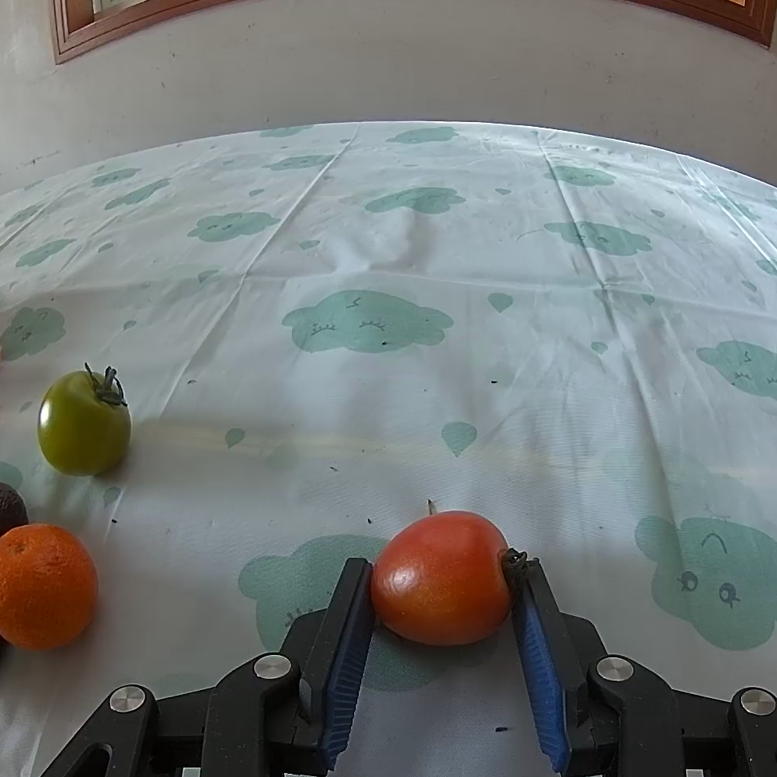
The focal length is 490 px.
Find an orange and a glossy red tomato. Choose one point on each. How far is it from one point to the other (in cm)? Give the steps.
Orange: pixel (37, 577), depth ≈ 9.3 cm
Glossy red tomato: pixel (440, 589), depth ≈ 10.3 cm
Difference across the image ≈ 10.5 cm
Depth difference = 10.3 - 9.3 = 1.0 cm
Distance = √(difference across the image² + depth difference²) = √(10.5² + 1.0²) = 10.5 cm
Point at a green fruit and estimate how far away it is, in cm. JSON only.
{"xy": [86, 427], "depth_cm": 13.0}
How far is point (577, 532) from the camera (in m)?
0.140
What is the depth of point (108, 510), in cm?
13.8
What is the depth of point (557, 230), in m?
0.271
